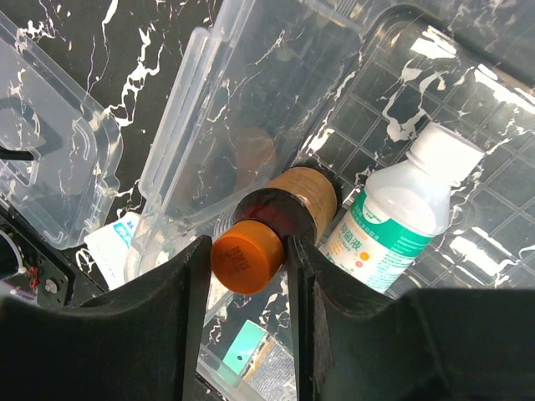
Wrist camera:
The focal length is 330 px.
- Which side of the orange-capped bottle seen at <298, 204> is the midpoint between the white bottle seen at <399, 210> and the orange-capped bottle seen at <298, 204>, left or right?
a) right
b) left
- a
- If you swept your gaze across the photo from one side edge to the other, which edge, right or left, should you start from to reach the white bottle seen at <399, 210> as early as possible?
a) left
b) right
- b
